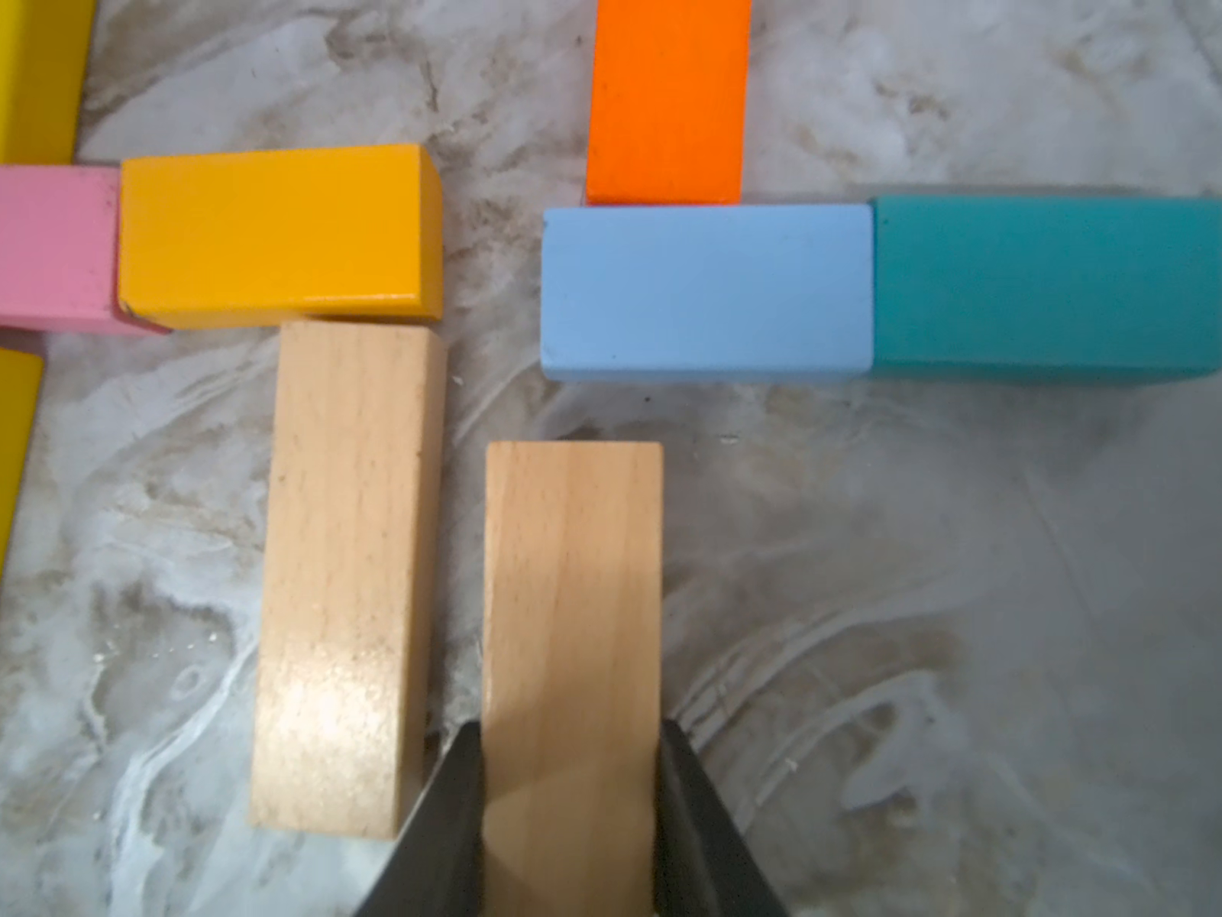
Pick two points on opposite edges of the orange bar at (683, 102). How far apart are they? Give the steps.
Real size ≈ 2.9 cm
Opposite edges: (591, 98), (745, 106)
Apparent size = sqrt((745 - 591)^2 + (106 - 98)^2) = 154 px
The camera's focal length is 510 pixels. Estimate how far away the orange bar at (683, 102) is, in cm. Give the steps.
Distance from the camera = focal length * real size / apparent size = 510 * 2.9 / 154 = 9.6 cm
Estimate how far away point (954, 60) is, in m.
0.107
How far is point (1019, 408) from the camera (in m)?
0.104
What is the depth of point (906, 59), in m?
0.107
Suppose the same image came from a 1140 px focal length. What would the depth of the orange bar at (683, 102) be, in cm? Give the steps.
Distance from the camera = focal length * real size / apparent size = 1140 * 2.9 / 154 = 21.5 cm
